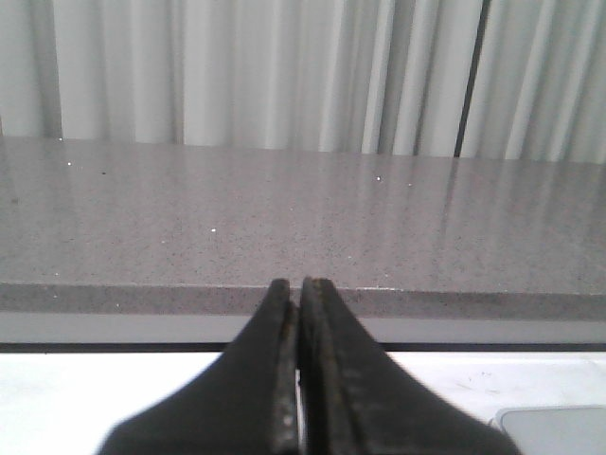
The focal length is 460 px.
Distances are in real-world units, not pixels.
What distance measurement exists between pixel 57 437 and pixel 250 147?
2.656 ft

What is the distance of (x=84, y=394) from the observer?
50.3cm

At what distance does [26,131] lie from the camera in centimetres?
110.2

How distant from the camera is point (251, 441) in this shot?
0.185ft

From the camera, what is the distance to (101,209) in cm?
73.0

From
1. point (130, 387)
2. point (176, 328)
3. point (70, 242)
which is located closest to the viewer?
point (130, 387)

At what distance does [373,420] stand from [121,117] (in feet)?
3.878

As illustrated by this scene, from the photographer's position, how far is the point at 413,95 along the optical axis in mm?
1132

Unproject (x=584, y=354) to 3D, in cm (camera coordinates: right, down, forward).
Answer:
(37.0, 19.4, 61.6)

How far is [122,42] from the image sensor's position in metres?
1.059

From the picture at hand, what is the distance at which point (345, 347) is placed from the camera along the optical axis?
0.280 feet

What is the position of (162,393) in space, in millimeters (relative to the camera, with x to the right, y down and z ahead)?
(-154, 204, 511)

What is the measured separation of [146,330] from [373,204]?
44.0 cm

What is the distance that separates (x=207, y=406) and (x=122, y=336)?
1.840ft

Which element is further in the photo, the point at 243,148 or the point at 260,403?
the point at 243,148

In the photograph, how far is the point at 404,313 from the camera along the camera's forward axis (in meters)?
0.574

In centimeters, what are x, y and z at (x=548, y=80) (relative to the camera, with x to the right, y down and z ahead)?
(60.3, -31.1, 115.3)

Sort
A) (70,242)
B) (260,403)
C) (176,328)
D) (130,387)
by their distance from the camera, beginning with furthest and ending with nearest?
(70,242) > (176,328) > (130,387) > (260,403)

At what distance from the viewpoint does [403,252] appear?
65.6cm

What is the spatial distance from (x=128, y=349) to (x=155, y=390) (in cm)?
8.4

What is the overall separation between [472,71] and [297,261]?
776 millimetres

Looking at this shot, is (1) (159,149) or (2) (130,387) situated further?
(1) (159,149)

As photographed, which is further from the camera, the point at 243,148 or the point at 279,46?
the point at 243,148
